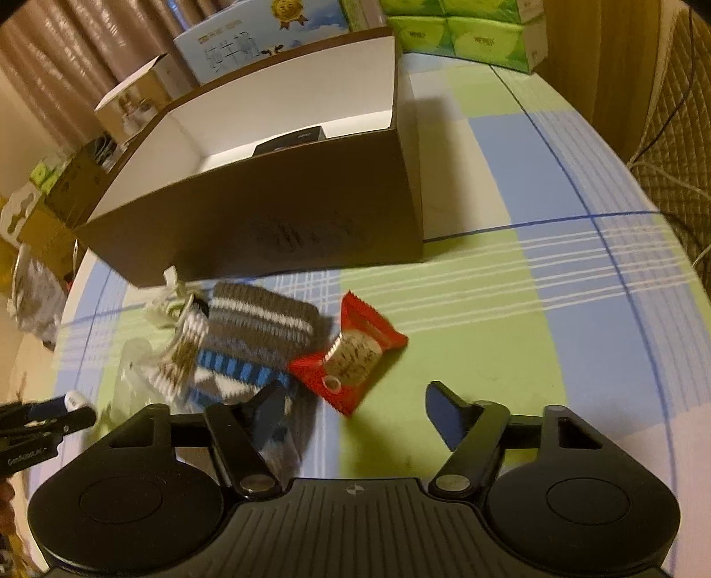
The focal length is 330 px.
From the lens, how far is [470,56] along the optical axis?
1.273 ft

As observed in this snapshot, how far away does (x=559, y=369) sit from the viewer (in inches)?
7.13

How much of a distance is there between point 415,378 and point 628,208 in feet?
0.812

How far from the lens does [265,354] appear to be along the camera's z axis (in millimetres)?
205

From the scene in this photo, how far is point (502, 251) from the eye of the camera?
0.234 m

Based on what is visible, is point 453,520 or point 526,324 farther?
point 526,324

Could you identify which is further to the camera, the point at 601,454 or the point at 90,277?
the point at 90,277

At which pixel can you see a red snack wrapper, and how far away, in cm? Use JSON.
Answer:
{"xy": [351, 355], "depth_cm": 20.0}

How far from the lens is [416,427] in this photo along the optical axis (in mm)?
193

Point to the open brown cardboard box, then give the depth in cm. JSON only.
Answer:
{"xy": [274, 222], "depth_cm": 22.4}

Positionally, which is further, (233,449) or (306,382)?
(306,382)

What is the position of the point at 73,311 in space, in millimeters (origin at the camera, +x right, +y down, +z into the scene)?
(-451, 6, 387)

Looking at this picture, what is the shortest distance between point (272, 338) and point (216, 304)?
2.26 inches

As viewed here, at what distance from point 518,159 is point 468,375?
22.1 centimetres

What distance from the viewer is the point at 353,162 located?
0.566 feet

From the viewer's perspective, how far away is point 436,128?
0.328 m

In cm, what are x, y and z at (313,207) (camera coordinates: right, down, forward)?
(-2.7, -6.5, 20.8)

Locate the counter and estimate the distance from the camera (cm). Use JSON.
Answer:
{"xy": [555, 311], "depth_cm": 20.0}

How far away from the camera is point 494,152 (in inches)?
11.27

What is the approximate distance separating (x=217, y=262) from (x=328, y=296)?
10.8 centimetres
